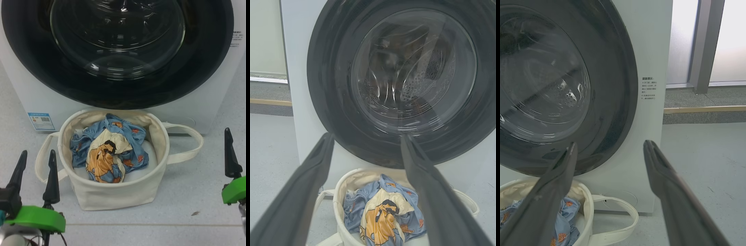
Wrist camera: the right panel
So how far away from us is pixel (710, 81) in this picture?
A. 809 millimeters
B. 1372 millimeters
B. 1372 millimeters
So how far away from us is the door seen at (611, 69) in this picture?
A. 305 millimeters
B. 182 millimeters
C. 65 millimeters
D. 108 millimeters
A. 305 millimeters
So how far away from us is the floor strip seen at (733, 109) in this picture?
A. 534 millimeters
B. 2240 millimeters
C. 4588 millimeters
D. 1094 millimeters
D. 1094 millimeters
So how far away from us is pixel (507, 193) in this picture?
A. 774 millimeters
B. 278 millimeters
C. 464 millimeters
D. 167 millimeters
C. 464 millimeters
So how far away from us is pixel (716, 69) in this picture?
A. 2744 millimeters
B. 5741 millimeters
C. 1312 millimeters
C. 1312 millimeters
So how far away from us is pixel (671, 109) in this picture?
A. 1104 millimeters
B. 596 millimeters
A. 1104 millimeters
